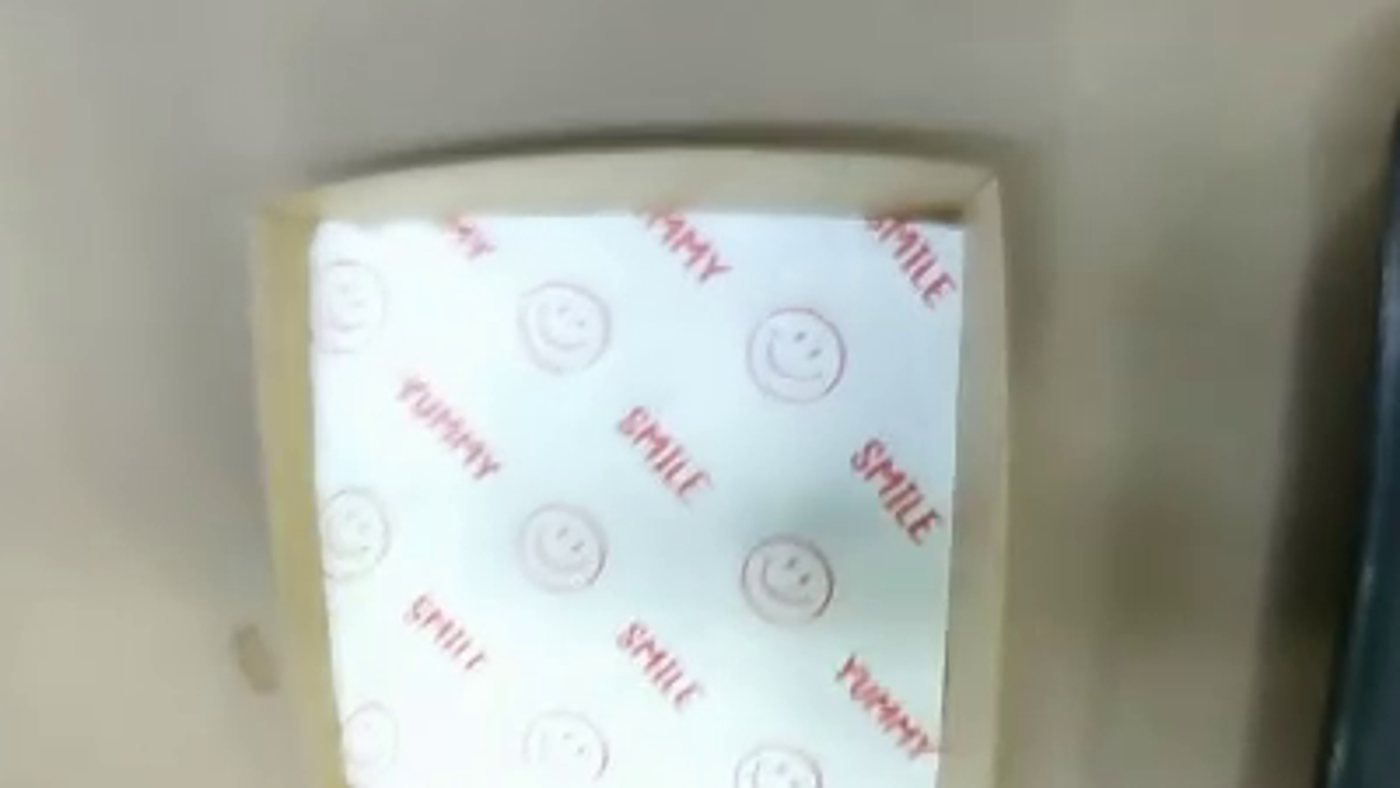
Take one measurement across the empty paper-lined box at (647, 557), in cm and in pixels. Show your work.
Actual size ≈ 14.6 cm
Endpoints: (275, 548), (1007, 566)
Apparent size = √((1007 - 275)² + (566 - 548)²) = 732 px
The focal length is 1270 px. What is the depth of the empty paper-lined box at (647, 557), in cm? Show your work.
Distance from the camera = focal length · actual size / apparent size = 1270 · 14.6 / 732 = 25.3 cm
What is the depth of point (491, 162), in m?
0.230
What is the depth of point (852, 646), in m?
0.247
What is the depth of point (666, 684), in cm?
25.6
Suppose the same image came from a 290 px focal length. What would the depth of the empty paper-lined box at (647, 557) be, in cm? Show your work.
Distance from the camera = focal length · actual size / apparent size = 290 · 14.6 / 732 = 5.8 cm
